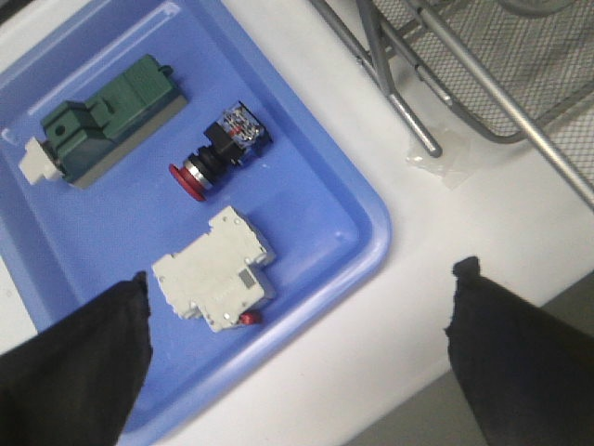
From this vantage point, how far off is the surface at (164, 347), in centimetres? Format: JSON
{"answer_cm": 34.4}

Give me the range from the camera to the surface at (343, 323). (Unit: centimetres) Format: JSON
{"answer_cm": 32.4}

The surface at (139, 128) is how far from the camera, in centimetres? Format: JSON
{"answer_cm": 37.4}

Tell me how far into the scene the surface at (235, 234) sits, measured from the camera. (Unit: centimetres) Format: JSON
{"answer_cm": 31.5}

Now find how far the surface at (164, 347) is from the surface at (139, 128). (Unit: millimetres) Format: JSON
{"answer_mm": 175}

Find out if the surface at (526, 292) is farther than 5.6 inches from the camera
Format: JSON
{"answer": true}

